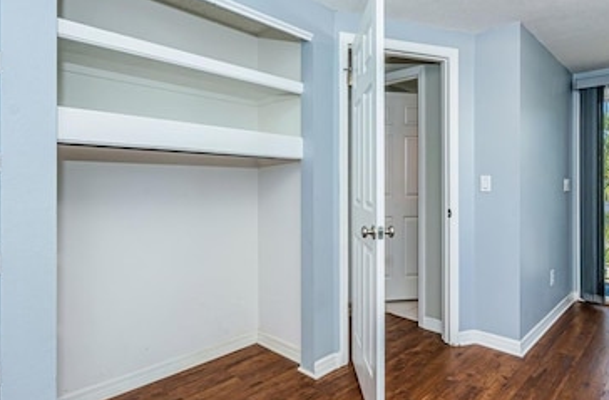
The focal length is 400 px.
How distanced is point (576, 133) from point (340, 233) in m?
2.78

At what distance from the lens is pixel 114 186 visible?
7.68ft

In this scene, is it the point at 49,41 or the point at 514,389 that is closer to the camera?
the point at 49,41

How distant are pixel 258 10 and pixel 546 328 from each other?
3011 millimetres

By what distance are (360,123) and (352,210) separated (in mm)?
605

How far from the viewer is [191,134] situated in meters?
1.95

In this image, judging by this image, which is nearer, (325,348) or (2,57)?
(2,57)

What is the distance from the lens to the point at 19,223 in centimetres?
147

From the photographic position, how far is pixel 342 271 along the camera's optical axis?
2.50 meters

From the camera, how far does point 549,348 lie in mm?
2584

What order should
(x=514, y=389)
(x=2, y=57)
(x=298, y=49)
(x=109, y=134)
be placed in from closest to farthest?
(x=2, y=57)
(x=109, y=134)
(x=514, y=389)
(x=298, y=49)

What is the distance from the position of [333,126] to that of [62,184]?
1425 millimetres

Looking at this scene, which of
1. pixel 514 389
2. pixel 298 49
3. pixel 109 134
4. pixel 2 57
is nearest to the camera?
pixel 2 57

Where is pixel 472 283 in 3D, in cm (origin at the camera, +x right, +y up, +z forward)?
(124, -61, 278)

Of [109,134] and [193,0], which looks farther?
[193,0]

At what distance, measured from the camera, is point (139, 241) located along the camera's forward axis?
95.9 inches

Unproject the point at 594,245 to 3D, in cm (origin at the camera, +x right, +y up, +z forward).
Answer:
(272, -42, 338)

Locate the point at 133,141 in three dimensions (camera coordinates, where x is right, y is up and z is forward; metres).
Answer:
(-0.67, 0.24, 1.78)

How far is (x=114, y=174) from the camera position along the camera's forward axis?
2338 mm

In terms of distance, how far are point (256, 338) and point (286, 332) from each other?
0.33 meters

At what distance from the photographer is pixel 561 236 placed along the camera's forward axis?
10.8ft

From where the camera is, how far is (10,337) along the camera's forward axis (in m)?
1.46

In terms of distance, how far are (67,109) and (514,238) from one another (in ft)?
8.35
